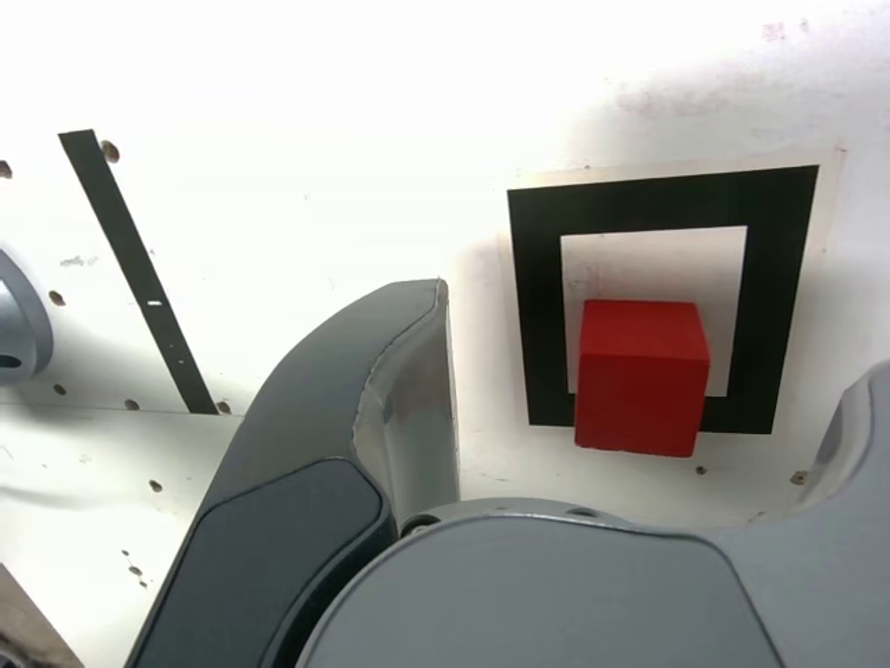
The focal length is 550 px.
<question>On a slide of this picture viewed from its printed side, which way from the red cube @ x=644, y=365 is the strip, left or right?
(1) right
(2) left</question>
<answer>2</answer>
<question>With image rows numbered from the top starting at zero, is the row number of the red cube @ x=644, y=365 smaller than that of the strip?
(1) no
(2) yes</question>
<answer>1</answer>
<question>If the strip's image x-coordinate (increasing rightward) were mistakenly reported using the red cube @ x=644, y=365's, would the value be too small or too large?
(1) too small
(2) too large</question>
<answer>2</answer>
